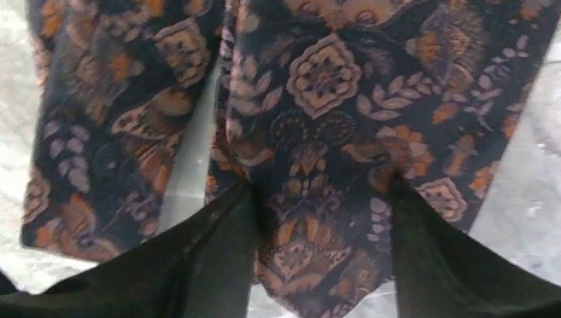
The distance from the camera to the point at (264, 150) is 5 inches.
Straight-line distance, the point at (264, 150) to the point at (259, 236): 1 inch.
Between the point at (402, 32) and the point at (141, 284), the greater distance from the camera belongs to the point at (402, 32).
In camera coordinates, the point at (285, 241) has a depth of 5 inches.
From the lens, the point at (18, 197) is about 7 inches away.
